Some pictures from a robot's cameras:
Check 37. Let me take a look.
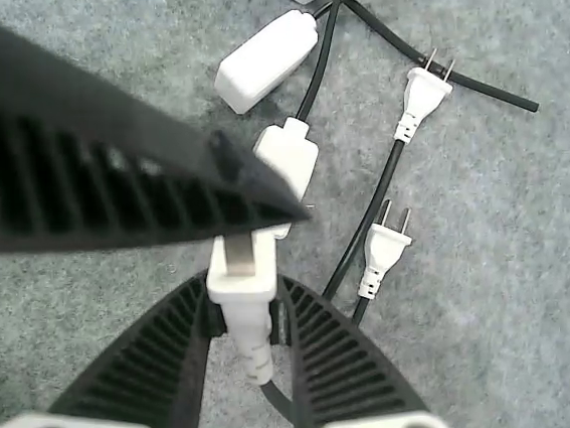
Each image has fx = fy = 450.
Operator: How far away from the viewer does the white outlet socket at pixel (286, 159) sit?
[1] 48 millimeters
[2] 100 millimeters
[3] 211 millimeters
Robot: 3
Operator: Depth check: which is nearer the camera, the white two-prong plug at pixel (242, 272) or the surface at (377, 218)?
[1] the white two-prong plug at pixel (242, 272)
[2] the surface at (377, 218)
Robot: 1
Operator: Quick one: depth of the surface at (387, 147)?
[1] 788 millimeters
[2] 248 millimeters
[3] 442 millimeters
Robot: 2
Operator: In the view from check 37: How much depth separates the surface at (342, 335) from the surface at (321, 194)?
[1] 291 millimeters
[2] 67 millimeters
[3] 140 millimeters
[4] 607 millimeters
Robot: 3
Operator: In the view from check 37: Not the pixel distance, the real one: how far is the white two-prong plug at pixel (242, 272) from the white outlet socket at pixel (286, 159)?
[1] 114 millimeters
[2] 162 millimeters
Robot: 1
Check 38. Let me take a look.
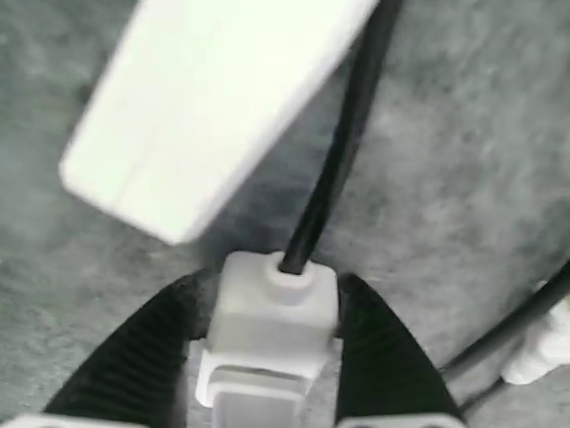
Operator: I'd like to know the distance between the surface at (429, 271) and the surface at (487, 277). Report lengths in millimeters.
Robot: 14 millimeters
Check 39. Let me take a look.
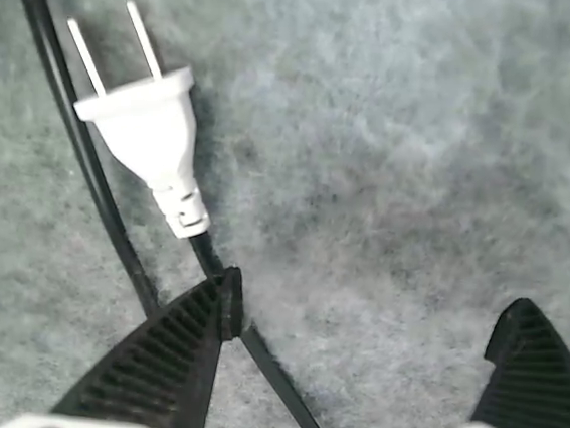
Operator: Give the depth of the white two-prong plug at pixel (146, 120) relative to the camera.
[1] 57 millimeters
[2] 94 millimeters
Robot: 2
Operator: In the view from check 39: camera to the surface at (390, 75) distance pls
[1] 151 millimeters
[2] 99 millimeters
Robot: 2
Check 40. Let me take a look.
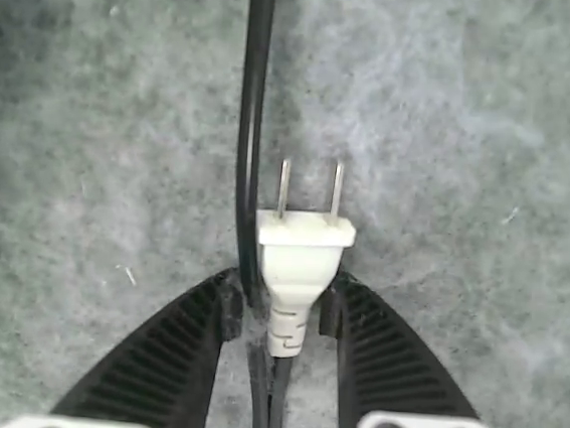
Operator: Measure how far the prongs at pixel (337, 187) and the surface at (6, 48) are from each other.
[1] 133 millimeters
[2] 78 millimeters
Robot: 2
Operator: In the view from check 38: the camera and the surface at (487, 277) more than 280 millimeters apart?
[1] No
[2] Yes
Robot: 1
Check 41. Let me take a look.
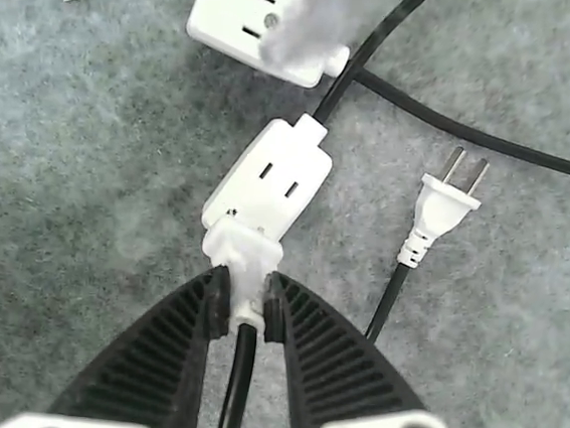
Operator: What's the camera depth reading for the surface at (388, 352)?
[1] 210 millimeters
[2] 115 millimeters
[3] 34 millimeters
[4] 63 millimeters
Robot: 1
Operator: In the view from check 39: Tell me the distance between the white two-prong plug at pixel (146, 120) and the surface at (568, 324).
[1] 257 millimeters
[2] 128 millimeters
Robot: 2
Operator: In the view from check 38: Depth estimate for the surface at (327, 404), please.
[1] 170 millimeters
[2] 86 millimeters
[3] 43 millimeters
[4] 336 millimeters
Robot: 1
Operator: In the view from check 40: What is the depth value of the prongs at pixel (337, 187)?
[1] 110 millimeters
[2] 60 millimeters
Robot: 1
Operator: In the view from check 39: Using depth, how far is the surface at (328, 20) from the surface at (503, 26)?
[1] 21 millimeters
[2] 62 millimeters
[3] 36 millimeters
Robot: 3
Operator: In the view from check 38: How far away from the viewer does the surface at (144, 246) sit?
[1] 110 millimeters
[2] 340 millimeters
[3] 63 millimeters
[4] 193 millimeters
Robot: 1
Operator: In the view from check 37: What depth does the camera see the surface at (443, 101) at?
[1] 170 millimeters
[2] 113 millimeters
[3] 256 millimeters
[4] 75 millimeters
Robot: 3
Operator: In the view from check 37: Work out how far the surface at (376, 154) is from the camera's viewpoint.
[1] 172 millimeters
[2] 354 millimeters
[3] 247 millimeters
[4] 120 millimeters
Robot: 3
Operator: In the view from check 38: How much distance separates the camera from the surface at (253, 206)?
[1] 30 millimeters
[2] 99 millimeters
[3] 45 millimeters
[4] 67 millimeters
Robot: 2
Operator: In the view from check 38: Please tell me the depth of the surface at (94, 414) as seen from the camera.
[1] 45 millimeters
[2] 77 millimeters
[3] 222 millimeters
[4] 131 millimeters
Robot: 2
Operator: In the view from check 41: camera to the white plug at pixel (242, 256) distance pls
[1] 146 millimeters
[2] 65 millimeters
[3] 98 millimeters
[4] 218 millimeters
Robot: 1
